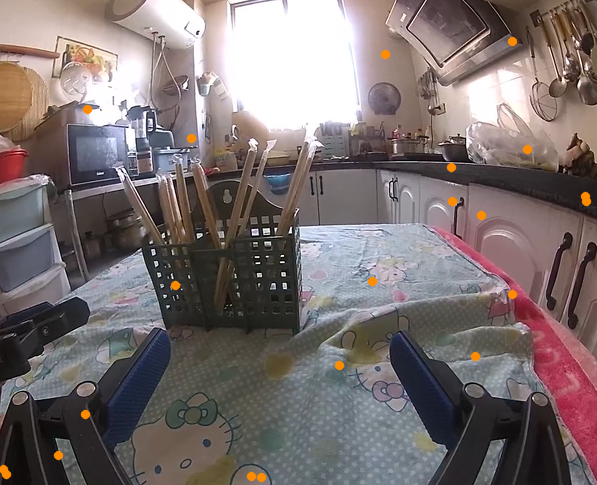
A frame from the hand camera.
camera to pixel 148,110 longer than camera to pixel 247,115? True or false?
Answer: false
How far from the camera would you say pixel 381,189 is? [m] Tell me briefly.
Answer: Roughly 1.71 metres.
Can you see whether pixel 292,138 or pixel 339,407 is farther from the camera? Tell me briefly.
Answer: That would be pixel 292,138.
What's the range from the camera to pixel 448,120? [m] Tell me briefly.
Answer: Depth: 1.58 metres.
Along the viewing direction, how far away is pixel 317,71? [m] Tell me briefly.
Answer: Roughly 2.17 metres.
